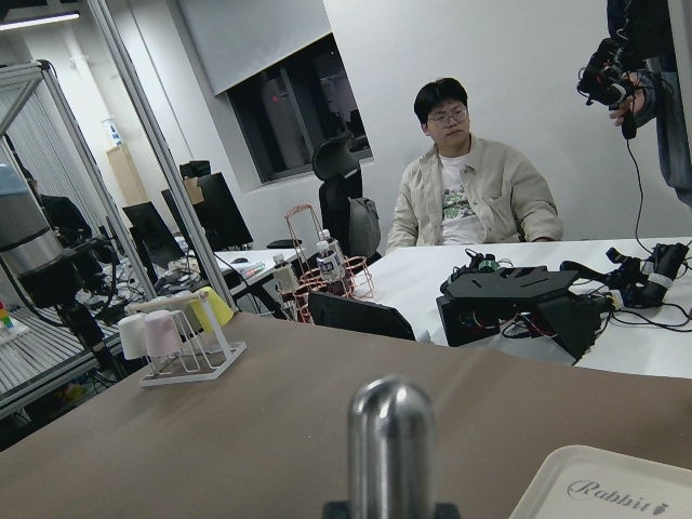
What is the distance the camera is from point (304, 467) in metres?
0.69

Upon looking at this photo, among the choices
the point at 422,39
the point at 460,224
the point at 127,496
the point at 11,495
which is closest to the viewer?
the point at 127,496

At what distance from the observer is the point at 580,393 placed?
64.1 cm

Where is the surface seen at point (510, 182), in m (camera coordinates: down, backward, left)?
(-0.289, -1.907, -0.624)

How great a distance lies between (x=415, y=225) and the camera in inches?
82.58

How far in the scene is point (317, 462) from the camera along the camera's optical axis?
2.266ft

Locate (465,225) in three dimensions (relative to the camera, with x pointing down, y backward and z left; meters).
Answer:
(-0.124, -1.911, -0.452)

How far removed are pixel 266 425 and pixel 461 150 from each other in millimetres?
1494

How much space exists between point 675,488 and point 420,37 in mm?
2651

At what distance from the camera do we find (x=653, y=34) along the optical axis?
3.146 feet

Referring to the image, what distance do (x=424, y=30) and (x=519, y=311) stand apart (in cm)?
215.0

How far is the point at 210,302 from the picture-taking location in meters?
1.10

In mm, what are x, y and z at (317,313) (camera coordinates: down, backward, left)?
(138, -1248, 75)

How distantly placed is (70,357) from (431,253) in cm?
128.1

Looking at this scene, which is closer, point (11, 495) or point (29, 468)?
point (11, 495)

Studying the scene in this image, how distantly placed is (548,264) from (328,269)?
57.8 centimetres

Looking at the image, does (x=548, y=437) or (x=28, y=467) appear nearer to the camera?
(x=548, y=437)

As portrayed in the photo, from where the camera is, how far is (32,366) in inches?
70.27

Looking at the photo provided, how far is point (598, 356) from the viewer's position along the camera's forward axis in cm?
86.8

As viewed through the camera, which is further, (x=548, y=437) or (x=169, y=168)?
(x=169, y=168)

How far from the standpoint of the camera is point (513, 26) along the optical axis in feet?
7.76

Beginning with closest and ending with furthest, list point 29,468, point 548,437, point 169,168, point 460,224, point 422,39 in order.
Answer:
point 548,437
point 29,468
point 169,168
point 460,224
point 422,39

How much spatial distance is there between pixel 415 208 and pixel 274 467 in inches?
58.76
